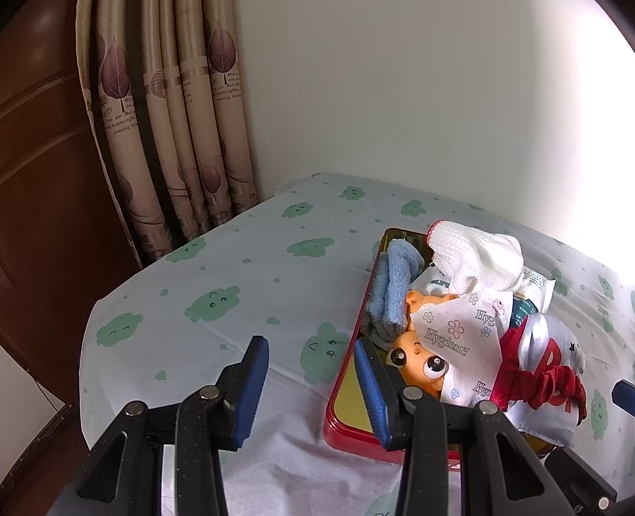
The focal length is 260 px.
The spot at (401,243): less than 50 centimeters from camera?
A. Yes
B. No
A.
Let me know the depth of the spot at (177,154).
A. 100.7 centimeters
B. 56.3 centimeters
B.
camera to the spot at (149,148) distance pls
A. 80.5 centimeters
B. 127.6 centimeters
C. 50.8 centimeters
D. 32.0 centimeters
C.
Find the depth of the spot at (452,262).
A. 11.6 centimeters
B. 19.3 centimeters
B.
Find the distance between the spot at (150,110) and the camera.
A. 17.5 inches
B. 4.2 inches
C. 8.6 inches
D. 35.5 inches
A.
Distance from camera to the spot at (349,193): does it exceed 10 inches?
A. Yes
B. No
A.
